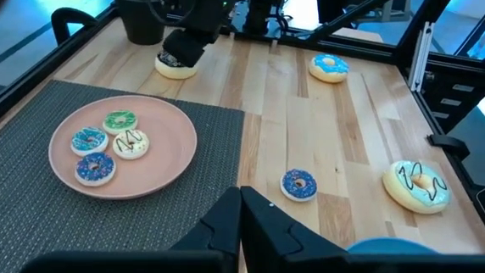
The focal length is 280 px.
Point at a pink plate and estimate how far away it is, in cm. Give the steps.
Position in the image: (145, 174)
Edge pixels: (49, 147), (195, 147)
Span in the image = 195 - 49 = 146 px
Real span ~ 19.1 cm
Distance from the camera = focal length * real span / span in the image = 280 * 19.1 / 146 = 36.6 cm
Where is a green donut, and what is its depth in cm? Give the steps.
Position in the image: (121, 119)
Edge pixels: (104, 120), (136, 120)
Span in the image = 136 - 104 = 32 px
Real span ~ 4.6 cm
Distance from the camera = focal length * real span / span in the image = 280 * 4.6 / 32 = 40.2 cm
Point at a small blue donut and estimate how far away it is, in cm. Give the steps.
Position in the image: (298, 183)
Edge pixels: (286, 172), (311, 198)
Span in the image = sqrt((311 - 286)**2 + (198 - 172)**2) = 36 px
Real span ~ 4.7 cm
Distance from the camera = focal length * real span / span in the image = 280 * 4.7 / 36 = 36.6 cm
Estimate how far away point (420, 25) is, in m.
0.623
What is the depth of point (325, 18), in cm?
67.2
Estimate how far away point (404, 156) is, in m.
0.455
